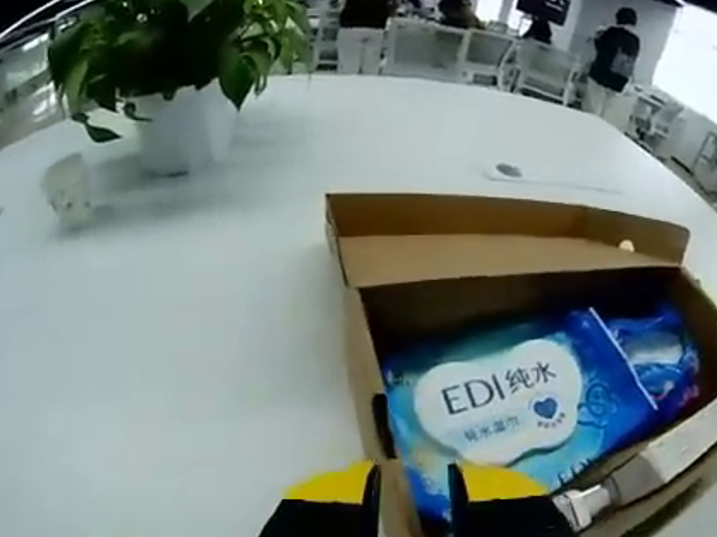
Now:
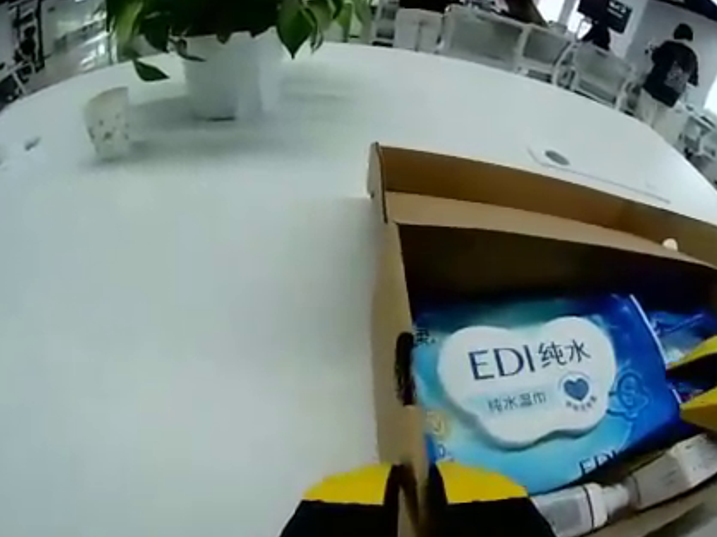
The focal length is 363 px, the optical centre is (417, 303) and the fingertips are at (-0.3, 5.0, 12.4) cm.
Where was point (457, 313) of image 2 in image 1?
[426, 353]
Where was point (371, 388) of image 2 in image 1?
[352, 416]
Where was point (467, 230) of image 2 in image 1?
[424, 282]
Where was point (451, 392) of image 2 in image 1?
[429, 428]
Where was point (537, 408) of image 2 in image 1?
[510, 432]
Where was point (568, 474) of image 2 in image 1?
[548, 486]
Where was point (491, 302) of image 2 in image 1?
[456, 338]
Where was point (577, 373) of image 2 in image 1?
[544, 393]
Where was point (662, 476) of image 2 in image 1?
[639, 474]
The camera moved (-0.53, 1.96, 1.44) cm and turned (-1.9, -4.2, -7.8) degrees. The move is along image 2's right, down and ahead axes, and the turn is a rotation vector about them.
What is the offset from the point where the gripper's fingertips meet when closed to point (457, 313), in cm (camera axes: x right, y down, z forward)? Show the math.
Match in image 1: (426, 353)
Lens distortion: small
Without the rotation = (426, 353) rotated by (1.9, 4.2, 7.8) degrees = (446, 344)
Disparity in y = 344 - 313 = 31 px
Pixels from centre = 344 - 303 = 41 px
Depth = (focal length × move down - pixels from centre × move ahead) / disparity = (363 × 1.96 - 41 × 1.44) / 31 = (711.48 - 59.04) / 31 = 652.44 / 31 = 21.0 cm
Right of the camera = (x - centre x) × depth / focal length = (457 - 417) × 21.0 / 363 = 2.3 cm
Down from the camera = (y - centre y) × depth / focal length = (313 - 303) × 21.0 / 363 = 0.6 cm
From the fingertips = (right, down, depth) - fingertips = (2.3, 0.6, 21.0) - (-0.3, 5.0, 12.4) = (2.6, -4.4, 8.6) cm
If I closed now, would that point be between the fingertips? no
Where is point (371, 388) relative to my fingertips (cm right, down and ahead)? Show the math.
Match in image 1: (352, 416)
Lens distortion: too large to triangulate
Depth ≈ 21.0 cm
Right of the camera = (x - centre x) × depth / focal length = (371 - 417) × 21.0 / 363 = -2.7 cm
Down from the camera = (y - centre y) × depth / focal length = (388 - 303) × 21.0 / 363 = 4.9 cm
From the fingertips = (right, down, depth) - fingertips = (-2.7, 4.9, 21.0) - (-0.3, 5.0, 12.4) = (-2.4, -0.1, 8.6) cm
If I closed now, would that point be between the fingertips? no
